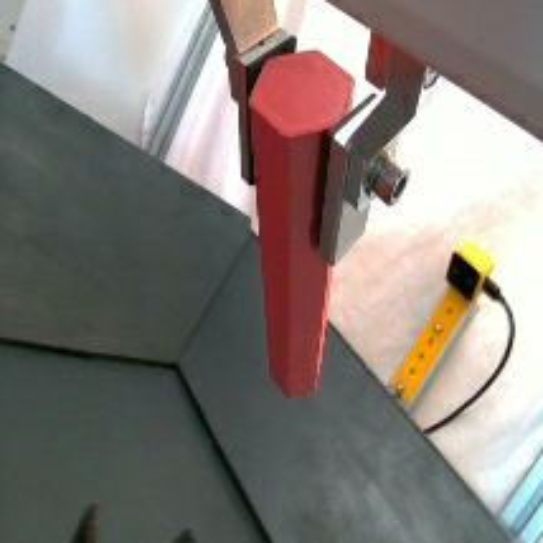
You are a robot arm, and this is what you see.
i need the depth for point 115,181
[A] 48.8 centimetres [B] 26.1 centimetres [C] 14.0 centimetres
A
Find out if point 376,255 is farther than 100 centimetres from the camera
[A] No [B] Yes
A
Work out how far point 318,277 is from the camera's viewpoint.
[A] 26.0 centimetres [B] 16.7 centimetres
B
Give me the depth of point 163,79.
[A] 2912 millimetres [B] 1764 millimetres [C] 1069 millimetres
C
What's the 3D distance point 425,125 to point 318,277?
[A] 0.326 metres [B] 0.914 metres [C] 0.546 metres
C
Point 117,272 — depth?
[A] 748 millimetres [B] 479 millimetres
B
